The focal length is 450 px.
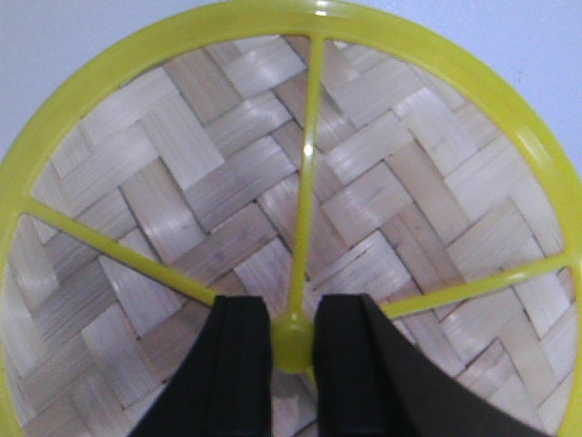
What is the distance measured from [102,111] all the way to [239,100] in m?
0.048

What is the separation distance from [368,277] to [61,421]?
102mm

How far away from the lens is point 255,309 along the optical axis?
0.348 feet

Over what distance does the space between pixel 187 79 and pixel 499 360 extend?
0.143 m

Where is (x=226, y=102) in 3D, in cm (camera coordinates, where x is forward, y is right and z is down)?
(15.9, -2.2, -3.7)

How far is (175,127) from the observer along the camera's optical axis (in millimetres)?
155

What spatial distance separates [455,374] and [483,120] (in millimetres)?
92

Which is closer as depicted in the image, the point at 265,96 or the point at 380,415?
the point at 380,415

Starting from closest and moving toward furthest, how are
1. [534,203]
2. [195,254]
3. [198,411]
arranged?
[198,411] < [195,254] < [534,203]

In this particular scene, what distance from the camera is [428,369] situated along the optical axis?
8.2 cm

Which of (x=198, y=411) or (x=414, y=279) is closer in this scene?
(x=198, y=411)

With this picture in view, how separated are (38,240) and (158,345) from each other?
0.054 meters

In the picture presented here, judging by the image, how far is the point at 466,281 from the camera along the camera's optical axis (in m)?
0.150

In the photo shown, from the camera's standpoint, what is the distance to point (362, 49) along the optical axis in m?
0.170

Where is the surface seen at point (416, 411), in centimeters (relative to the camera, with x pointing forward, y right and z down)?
(7.0, 2.0, 3.1)

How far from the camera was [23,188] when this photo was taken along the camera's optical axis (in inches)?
5.95

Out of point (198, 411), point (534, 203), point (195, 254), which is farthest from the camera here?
point (534, 203)

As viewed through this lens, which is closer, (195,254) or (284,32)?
(195,254)

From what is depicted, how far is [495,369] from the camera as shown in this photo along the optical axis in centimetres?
14.5

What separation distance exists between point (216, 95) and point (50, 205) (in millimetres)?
67

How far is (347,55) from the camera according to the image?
168 millimetres

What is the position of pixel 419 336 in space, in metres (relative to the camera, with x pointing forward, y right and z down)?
(0.144, 0.042, 0.041)

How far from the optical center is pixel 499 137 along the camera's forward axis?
170 millimetres
